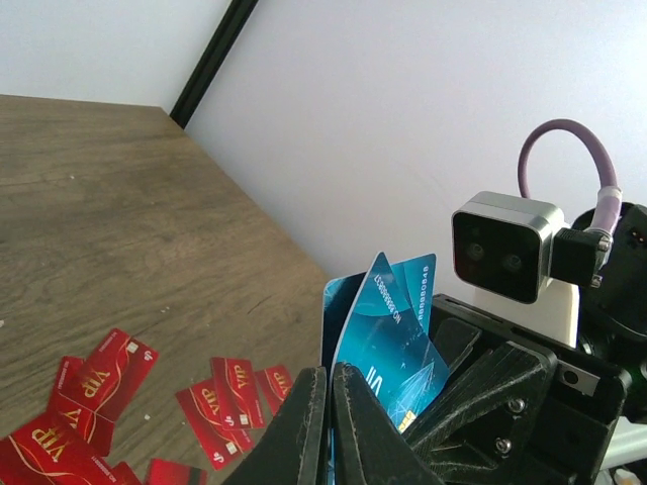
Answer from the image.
- Suppose the image were accidentally flipped horizontally. Would the bright blue VIP card at (385,343) then show up to the left or right of the red card at (241,413)? Format: JSON
- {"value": "left"}
- Suppose a gust pushed the red card at (241,413) leftward in the camera's view. Would that bring it nearer to the bright blue VIP card at (385,343) side to side? Format: JSON
- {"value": "no"}
- If a portrait-mode effect kept the foreground crisp and blurred the background, which of the bright blue VIP card at (385,343) or the red card at (241,413) would end up blurrier? Format: JSON
- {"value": "the red card"}
